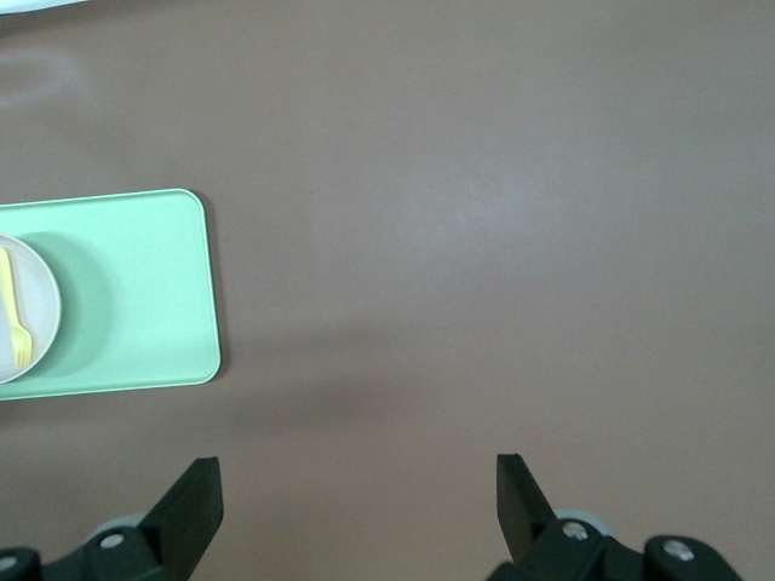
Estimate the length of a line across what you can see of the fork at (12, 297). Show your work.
True size: about 16.5 cm
Edge pixels: (2, 247), (26, 365)
Size in the image = sqrt((26 - 2)^2 + (365 - 247)^2) = 120 px
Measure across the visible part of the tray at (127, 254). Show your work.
True size: about 26.4 cm
Edge pixels: (95, 198), (111, 390)
Size in the image = sqrt((111 - 95)^2 + (390 - 198)^2) = 193 px
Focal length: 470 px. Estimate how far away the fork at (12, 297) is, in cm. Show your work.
Depth = focal length * true size / size in the image = 470 * 16.5 / 120 = 64.6 cm
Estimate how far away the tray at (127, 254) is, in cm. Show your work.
Depth = focal length * true size / size in the image = 470 * 26.4 / 193 = 64.3 cm
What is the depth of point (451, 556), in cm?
65.6
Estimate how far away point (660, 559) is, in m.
0.093
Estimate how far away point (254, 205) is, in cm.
62.8
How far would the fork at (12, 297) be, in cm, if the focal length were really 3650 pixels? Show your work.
Depth = focal length * true size / size in the image = 3650 * 16.5 / 120 = 501.9 cm
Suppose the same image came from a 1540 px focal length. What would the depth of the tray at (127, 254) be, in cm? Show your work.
Depth = focal length * true size / size in the image = 1540 * 26.4 / 193 = 210.7 cm
